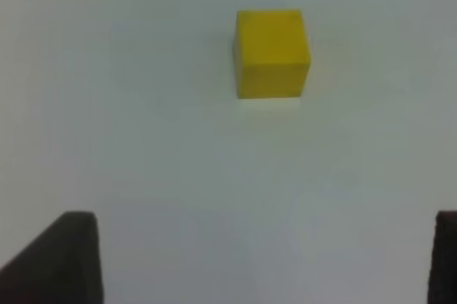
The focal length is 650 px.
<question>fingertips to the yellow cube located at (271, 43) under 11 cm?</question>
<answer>No.</answer>
